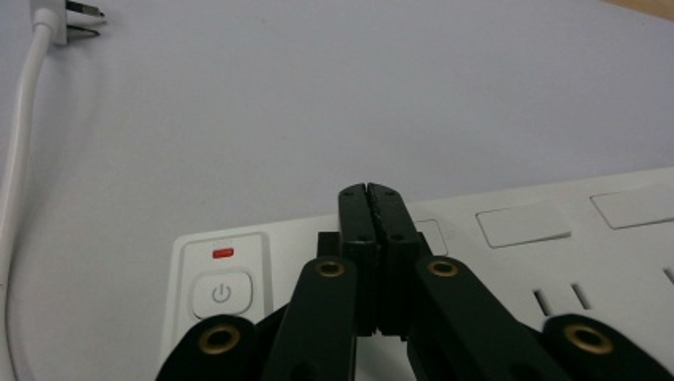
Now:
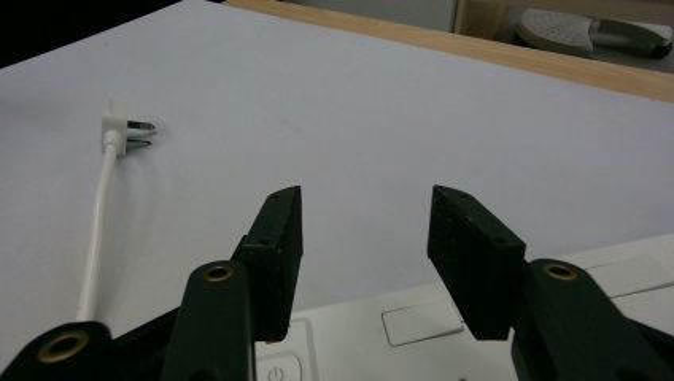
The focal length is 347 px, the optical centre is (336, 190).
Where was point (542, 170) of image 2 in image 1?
[550, 94]
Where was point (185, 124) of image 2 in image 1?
[142, 16]
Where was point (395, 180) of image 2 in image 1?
[382, 93]
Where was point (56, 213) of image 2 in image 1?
out of view
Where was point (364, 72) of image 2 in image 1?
out of view
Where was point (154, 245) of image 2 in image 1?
[97, 148]
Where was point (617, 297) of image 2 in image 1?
[622, 228]
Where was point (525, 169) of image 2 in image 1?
[530, 91]
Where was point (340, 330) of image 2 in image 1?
[302, 248]
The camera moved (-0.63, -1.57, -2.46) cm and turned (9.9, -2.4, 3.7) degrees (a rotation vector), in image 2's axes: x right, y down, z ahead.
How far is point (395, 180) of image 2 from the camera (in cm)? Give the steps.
Same point in image 1: (382, 93)
Lens distortion: small
Without the rotation = (382, 93) rotated by (-9.9, 2.4, -3.7) degrees = (391, 152)
Shift in y = 152 − 180 = -28 px
Pixels from centre = 152 − 190 = -38 px
Depth = (focal length × move down − pixels from centre × move ahead) / shift = (347 × (-1.57) − (-38) × (-2.46)) / (-28) = (-544.79 − 93.48) / (-28) = -638.27 / (-28) = 22.8 cm
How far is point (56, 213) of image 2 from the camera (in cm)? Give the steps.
Same point in image 1: out of view, so can't triangulate
Estimated depth ≈ 23.1 cm
